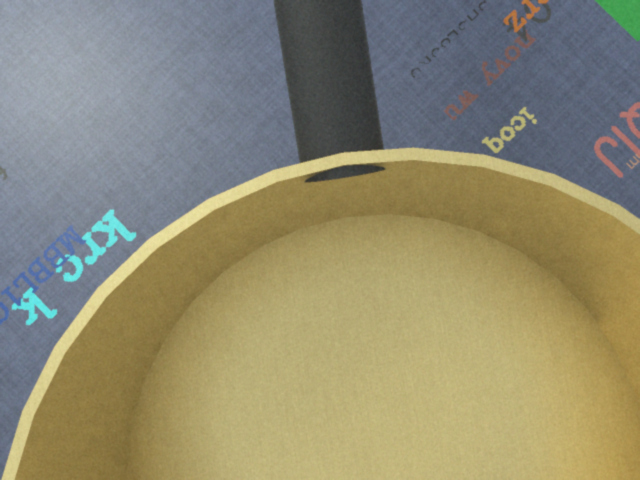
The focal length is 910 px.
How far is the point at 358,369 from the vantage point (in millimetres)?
329

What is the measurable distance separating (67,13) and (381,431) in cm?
19.6

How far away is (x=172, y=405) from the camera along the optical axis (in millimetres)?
329

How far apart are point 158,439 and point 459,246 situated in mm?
130

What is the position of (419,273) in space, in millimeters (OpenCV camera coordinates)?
(36, 12, 330)

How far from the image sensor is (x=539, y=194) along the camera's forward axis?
9.20 inches

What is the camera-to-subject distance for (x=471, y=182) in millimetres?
244

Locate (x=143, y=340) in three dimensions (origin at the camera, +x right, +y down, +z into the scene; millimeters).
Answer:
(-58, 33, 297)

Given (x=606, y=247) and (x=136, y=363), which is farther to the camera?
(x=136, y=363)

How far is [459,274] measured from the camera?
1.082 feet

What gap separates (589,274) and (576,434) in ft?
0.23

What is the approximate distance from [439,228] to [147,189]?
0.359ft

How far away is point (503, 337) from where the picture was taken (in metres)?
0.33

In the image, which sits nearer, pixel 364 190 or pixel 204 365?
pixel 364 190

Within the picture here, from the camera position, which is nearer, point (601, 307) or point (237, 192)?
point (237, 192)

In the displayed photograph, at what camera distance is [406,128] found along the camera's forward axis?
1.109 feet

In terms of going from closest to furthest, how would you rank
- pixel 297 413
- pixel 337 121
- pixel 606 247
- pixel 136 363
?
pixel 337 121 → pixel 606 247 → pixel 136 363 → pixel 297 413

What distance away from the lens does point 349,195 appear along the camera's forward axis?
27.6 centimetres

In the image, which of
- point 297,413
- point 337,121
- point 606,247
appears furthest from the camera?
point 297,413

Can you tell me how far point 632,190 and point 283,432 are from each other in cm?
15.6

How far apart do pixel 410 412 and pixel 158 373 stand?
93mm

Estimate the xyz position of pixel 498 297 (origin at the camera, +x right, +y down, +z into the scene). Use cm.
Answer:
(6.5, 2.1, 32.9)

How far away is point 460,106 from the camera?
33.8 cm
